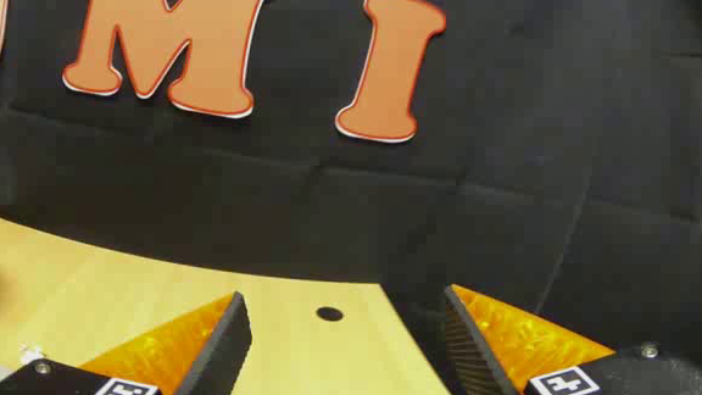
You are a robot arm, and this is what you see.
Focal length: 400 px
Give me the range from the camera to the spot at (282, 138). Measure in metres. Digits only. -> 0.660
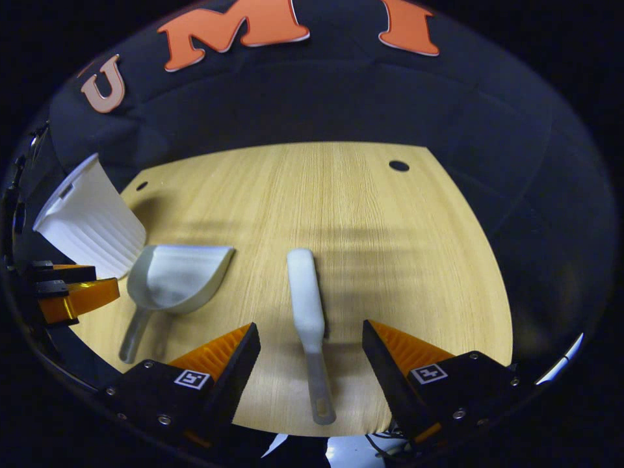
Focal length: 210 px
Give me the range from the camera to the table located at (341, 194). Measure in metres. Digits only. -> 0.382
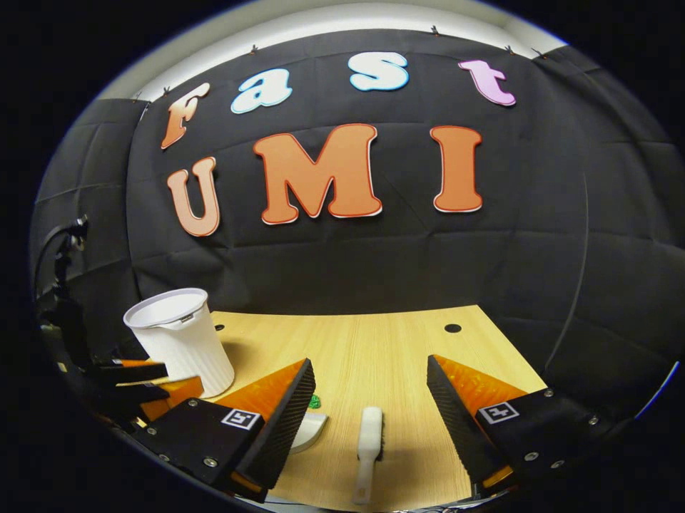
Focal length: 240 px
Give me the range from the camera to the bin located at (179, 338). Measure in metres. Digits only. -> 0.315
